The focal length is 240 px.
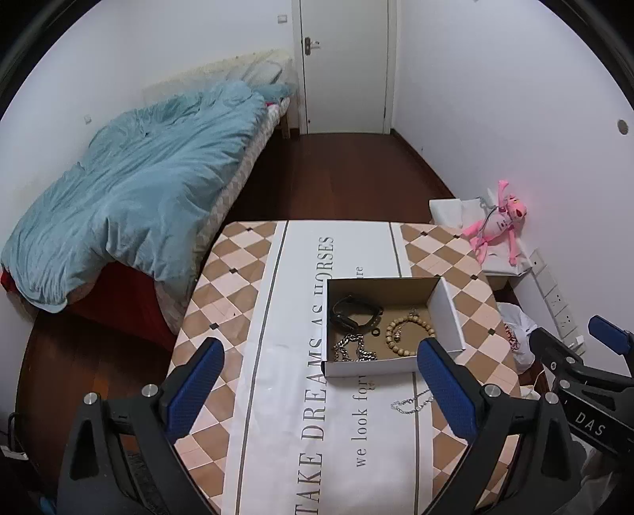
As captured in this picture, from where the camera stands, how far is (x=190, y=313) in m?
0.38

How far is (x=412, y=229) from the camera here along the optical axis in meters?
0.51

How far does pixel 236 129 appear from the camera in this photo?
0.75m

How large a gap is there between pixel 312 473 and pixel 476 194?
1.32 m

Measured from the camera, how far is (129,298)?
0.46 m

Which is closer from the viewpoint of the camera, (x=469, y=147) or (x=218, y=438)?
(x=218, y=438)

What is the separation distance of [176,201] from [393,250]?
45.2 cm

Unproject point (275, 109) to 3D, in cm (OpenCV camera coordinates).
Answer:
(-28.3, -104.9, 133.6)

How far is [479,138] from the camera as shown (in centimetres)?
89.3

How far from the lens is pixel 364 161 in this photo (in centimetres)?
174.4

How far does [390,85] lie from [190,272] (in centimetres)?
243.4

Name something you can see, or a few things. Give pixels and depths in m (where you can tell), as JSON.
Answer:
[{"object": "blue duvet", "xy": [131, 206], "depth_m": 0.365}, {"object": "wooden bead bracelet", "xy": [408, 337]}, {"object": "open cardboard box", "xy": [446, 313], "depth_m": 0.311}, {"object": "black band", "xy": [353, 311]}, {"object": "silver chain", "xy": [355, 351]}, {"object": "thin silver bracelet", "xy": [412, 404]}]

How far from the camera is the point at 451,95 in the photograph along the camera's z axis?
1.01 meters

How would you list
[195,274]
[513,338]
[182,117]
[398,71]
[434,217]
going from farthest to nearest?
1. [398,71]
2. [182,117]
3. [434,217]
4. [513,338]
5. [195,274]

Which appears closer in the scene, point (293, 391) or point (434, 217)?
point (293, 391)

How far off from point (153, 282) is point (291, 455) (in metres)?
0.43

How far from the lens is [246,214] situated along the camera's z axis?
1.33 meters

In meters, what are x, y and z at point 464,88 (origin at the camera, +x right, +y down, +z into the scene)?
(0.791, -0.980, 0.860)
